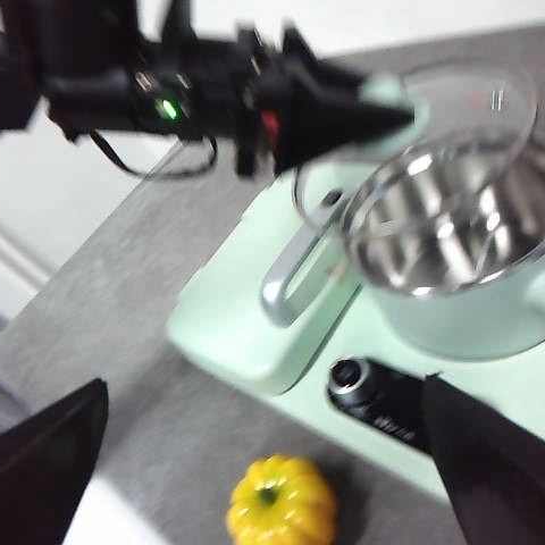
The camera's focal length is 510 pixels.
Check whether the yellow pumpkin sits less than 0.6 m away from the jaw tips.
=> Yep.
